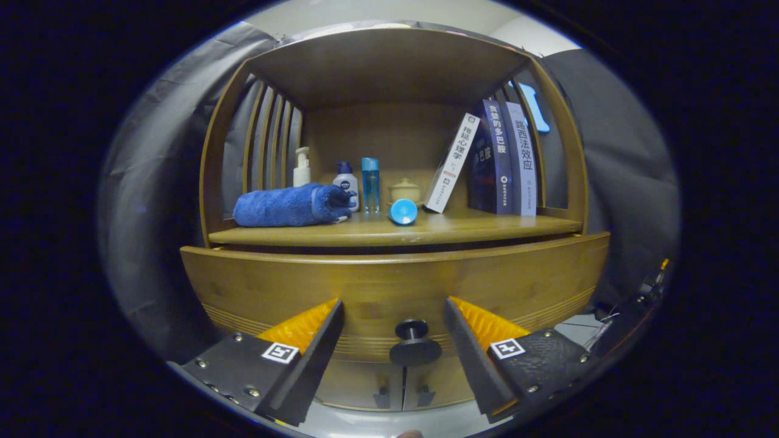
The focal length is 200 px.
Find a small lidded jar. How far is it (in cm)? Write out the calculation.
Position in the image: (405, 190)
Opposite edges: (388, 188), (421, 193)
Size in the image = sqrt((421 - 388)^2 + (193 - 188)^2) = 33 px
Actual size ≈ 7.4 cm
Depth = focal length * actual size / size in the image = 200 * 7.4 / 33 = 44.8 cm
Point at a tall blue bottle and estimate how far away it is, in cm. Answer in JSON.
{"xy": [370, 184], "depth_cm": 44.3}
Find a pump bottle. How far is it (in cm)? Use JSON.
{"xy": [302, 168], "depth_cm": 41.3}
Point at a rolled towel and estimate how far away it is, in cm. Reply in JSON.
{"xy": [291, 205], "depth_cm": 23.5}
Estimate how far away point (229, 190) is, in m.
0.49
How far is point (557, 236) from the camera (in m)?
0.20
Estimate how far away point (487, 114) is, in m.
0.30
